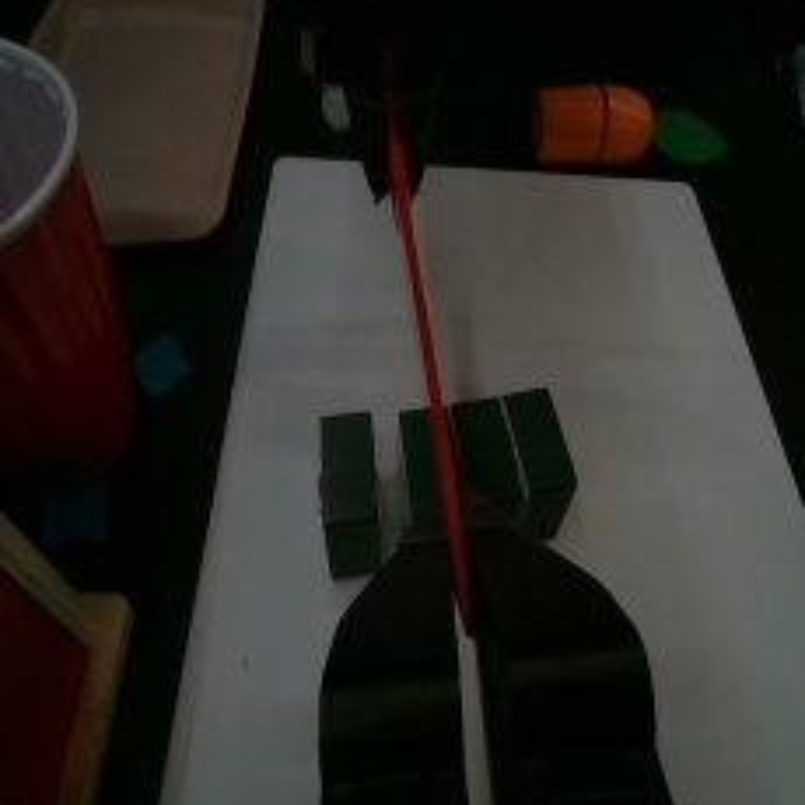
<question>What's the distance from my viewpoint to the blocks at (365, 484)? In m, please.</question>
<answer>0.20</answer>
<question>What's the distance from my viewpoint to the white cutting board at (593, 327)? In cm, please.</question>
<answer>30</answer>
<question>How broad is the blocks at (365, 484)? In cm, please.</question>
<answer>2</answer>
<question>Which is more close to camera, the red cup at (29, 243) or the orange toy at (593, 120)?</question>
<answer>red cup</answer>
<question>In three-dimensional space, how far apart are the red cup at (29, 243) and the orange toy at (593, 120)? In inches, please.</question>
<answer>12</answer>
